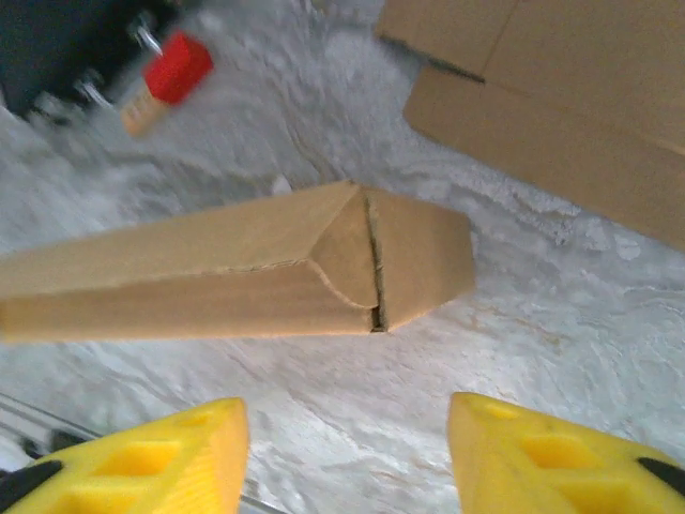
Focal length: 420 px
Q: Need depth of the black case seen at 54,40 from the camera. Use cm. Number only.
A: 40.1
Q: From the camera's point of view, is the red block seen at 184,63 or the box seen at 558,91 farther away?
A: red block
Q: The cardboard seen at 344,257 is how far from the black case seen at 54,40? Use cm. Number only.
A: 44.0
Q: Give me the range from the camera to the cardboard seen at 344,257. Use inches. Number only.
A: 5.3
